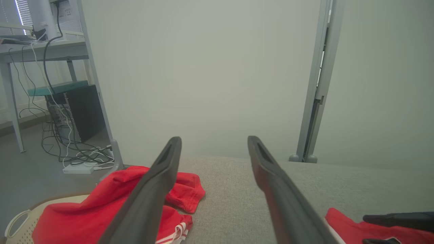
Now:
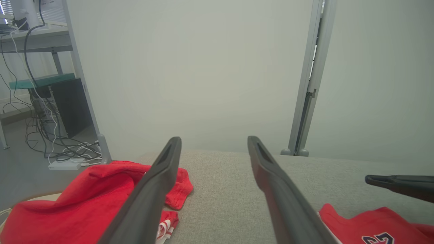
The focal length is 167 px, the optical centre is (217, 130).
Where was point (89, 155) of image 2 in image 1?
[101, 159]
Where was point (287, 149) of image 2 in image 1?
[295, 155]
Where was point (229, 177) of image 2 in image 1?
[239, 182]
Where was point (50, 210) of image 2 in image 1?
[77, 212]
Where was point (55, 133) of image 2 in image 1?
[69, 137]
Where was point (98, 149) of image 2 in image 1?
[110, 154]
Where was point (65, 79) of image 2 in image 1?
[79, 86]
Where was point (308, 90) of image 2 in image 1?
[316, 97]
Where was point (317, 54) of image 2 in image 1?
[324, 61]
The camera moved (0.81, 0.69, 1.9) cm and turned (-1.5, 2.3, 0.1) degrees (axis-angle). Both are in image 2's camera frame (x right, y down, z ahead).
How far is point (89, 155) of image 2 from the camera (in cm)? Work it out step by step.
Match in image 1: (101, 159)
Lens distortion: small
Without the rotation = (101, 159) rotated by (1.5, -2.3, -0.1) degrees = (91, 156)
Parallax in x = 91 - 89 = 2 px, too small to triangulate
Depth ~ 115.3 cm
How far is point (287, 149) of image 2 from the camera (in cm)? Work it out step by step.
Match in image 1: (295, 155)
Lens distortion: small
Without the rotation = (295, 155) rotated by (1.5, -2.3, -0.1) degrees = (287, 150)
Parallax in y = 150 - 149 = 1 px, too small to triangulate
Depth ~ 73.9 cm
